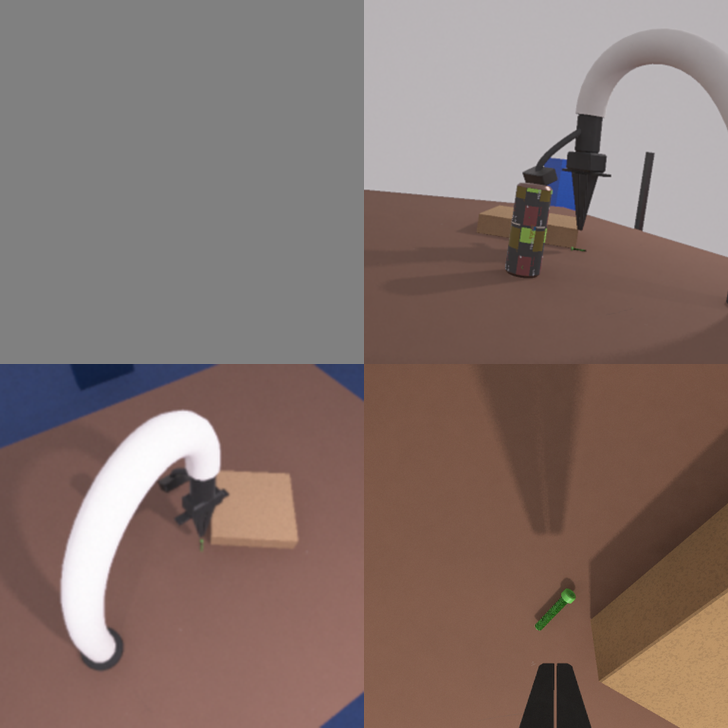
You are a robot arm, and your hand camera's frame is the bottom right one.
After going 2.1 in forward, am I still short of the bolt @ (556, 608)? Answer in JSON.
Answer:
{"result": false}
